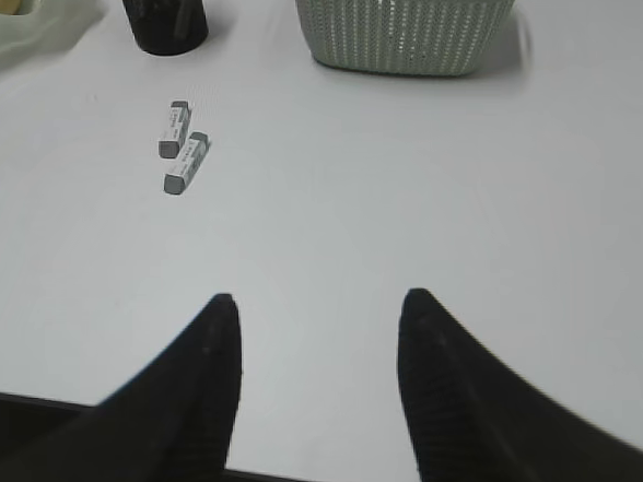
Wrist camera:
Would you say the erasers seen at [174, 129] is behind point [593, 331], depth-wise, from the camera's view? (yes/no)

Yes

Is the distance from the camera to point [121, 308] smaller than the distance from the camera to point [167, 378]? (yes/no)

No

